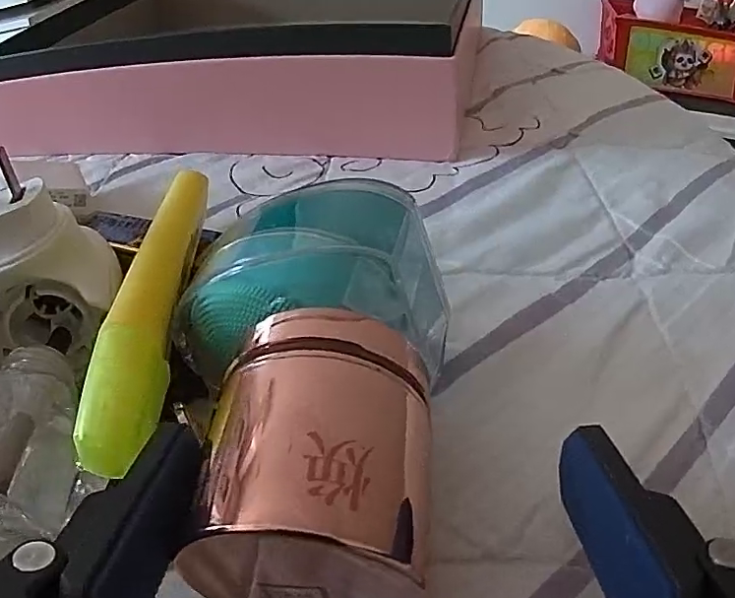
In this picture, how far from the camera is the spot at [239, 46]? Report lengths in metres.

0.241

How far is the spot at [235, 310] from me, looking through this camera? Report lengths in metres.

0.134

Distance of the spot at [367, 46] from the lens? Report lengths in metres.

0.230

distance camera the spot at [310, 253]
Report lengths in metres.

0.135

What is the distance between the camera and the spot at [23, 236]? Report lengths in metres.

0.149

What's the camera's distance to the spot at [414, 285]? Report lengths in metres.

0.139

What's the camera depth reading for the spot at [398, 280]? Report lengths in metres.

0.136

